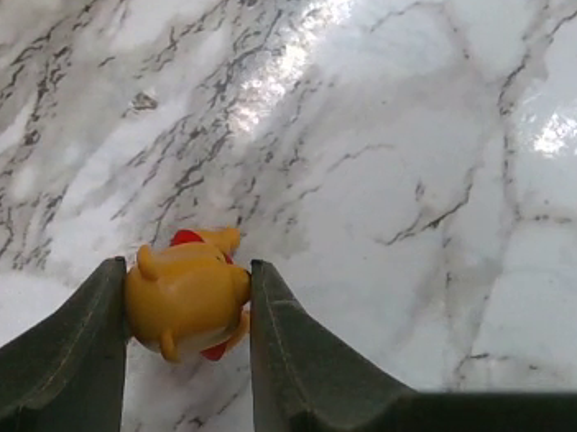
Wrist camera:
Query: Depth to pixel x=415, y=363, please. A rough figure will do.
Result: approx. 18 centimeters
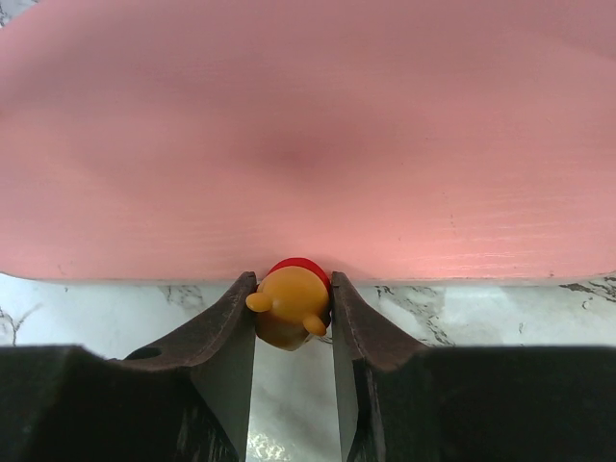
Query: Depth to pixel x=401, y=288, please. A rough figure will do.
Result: approx. 18 centimeters
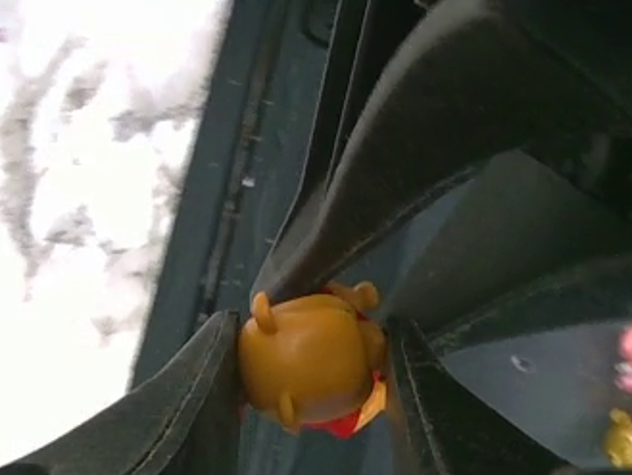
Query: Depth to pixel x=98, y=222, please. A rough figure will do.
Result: approx. 39 centimeters
